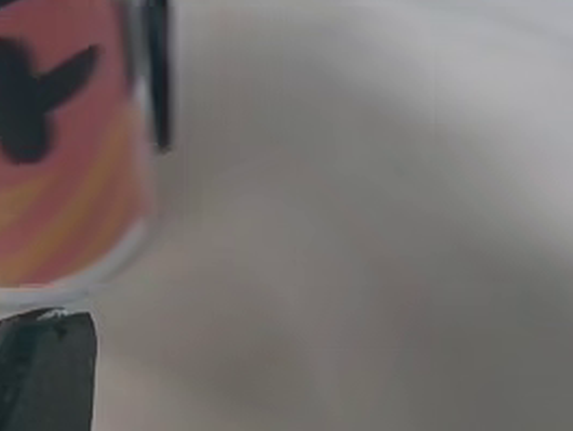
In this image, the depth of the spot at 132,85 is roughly 16.9 centimetres.
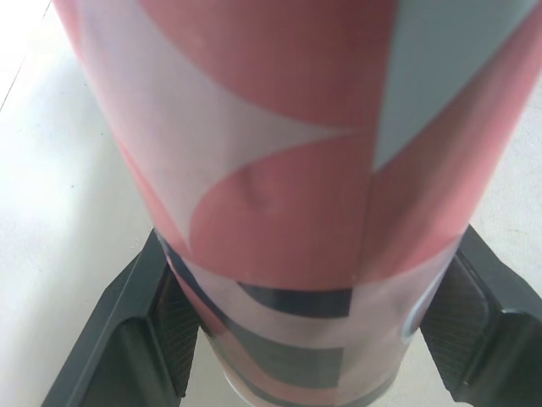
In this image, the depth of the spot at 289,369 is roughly 6.0 centimetres.
